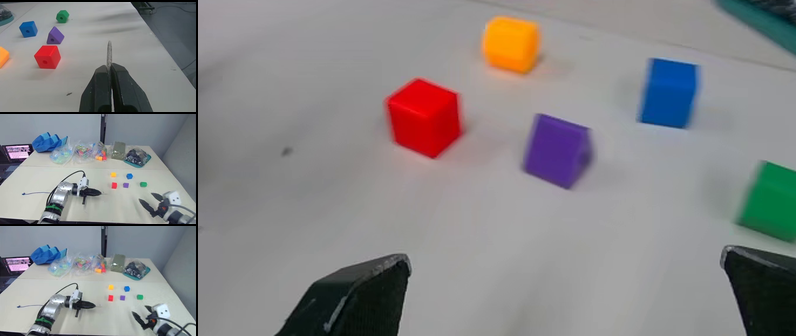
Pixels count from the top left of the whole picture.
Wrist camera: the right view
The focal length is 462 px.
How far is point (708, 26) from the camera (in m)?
0.396
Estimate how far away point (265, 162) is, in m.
0.250
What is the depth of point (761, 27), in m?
0.379
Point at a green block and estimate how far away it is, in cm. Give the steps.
Location: (781, 199)
Opposite edges: (770, 235), (794, 170)
Size in the image = sqrt((794 - 770)^2 + (235 - 170)^2) = 69 px
Physical size: about 3.2 cm
Depth = focal length * physical size / size in the image = 462 * 3.2 / 69 = 21.4 cm
